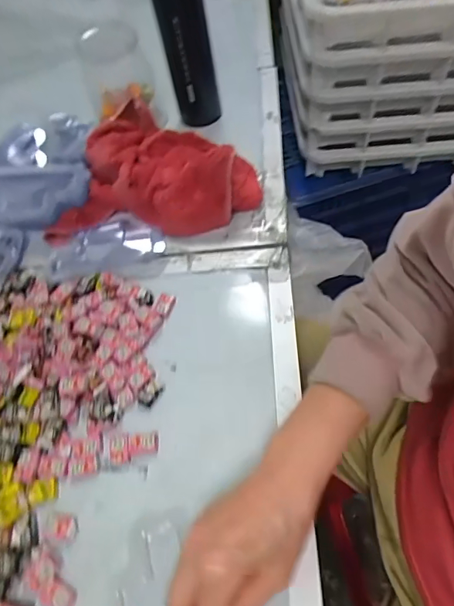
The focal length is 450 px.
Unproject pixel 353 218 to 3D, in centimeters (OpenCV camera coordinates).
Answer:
(26.4, -17.7, 93.9)

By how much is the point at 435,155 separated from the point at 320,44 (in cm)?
32.1

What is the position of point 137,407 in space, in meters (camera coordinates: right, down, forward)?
(-0.086, 0.100, 0.429)

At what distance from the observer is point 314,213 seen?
90.6 centimetres

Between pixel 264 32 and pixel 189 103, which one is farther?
pixel 264 32

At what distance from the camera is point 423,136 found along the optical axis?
2.580 feet

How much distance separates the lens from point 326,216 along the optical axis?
3.028 ft

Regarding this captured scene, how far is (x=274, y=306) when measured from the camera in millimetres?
470

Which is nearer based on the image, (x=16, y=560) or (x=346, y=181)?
(x=16, y=560)

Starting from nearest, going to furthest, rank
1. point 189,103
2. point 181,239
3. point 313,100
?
point 181,239 < point 189,103 < point 313,100

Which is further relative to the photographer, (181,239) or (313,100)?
(313,100)

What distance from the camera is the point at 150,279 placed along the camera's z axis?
0.515 metres

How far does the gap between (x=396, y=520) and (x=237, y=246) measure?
1.037 feet

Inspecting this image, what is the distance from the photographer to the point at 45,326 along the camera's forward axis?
1.534 ft

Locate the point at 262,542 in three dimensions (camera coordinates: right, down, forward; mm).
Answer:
(22, 148, 278)

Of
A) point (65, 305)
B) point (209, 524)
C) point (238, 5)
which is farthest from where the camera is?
point (238, 5)

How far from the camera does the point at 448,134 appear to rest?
0.782 m

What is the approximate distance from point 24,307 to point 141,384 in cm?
16.3

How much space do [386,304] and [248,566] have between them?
0.197 metres

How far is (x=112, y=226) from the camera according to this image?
1.788ft

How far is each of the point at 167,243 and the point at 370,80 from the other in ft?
1.439

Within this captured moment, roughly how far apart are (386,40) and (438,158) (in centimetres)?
27.2

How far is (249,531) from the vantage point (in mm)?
281
